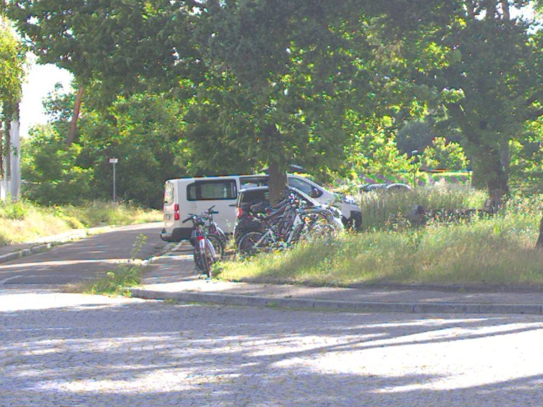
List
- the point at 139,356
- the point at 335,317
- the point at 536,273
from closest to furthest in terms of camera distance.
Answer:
the point at 139,356
the point at 335,317
the point at 536,273

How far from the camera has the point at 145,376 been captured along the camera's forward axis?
674 inches

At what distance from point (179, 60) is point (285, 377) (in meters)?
30.4

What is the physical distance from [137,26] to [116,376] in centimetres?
2983

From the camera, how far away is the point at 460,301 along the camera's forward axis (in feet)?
85.6

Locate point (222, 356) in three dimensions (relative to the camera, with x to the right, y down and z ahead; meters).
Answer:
(-0.42, 1.31, 18.61)

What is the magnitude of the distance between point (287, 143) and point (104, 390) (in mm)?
30982

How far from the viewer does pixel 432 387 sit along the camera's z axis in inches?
617

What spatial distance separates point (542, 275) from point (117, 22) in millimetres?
23683

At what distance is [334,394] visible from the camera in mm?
15275

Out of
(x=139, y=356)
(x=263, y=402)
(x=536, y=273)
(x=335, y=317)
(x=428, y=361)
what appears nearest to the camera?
(x=263, y=402)

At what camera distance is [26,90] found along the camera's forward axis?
57956 millimetres

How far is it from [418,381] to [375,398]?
111 centimetres

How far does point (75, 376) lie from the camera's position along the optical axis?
17.2 meters

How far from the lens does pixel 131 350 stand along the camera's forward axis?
19650 mm

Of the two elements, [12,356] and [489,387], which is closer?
[489,387]

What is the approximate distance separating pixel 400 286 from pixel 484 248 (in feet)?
12.0

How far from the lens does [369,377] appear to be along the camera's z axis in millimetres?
16502

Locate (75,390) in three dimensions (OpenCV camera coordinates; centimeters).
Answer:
(-144, 137, 1600)

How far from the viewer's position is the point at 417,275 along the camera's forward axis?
2941 cm

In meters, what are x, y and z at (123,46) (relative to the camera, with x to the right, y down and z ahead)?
(-3.12, -3.29, 45.69)

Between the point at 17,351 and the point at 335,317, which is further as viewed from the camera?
the point at 335,317
